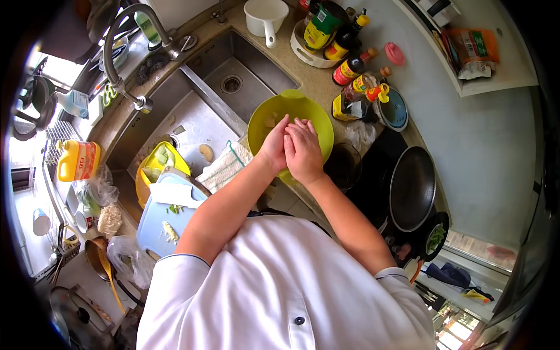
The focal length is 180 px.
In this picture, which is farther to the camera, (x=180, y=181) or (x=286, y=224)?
(x=180, y=181)

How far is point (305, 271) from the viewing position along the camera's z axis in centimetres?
25.0

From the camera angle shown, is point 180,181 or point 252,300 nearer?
point 252,300

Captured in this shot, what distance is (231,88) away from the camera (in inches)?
31.19

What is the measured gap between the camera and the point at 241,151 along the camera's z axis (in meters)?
0.544

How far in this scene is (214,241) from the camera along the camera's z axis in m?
0.305

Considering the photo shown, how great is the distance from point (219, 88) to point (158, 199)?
0.546 m

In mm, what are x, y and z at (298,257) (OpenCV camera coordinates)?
(26, 145, 281)

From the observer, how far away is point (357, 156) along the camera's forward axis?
1.843ft

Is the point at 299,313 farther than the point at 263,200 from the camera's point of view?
No

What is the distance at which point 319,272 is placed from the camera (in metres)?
0.249

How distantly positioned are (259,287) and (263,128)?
427 mm

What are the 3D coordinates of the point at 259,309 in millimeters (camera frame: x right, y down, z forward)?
(-29, 164, 168)

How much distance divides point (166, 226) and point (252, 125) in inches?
17.06

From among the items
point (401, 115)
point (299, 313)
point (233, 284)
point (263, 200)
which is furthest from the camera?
point (263, 200)

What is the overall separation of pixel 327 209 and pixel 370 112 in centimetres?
43.5

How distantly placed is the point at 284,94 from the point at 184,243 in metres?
0.429

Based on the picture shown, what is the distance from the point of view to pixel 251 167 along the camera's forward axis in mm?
385

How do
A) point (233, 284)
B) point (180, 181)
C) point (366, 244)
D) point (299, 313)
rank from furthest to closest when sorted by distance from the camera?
point (180, 181) → point (366, 244) → point (233, 284) → point (299, 313)

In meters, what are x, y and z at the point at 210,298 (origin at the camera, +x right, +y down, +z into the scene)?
(-0.092, 0.158, 0.170)

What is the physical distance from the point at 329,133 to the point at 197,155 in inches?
22.21

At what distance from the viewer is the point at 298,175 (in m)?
0.394

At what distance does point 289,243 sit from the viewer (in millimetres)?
313
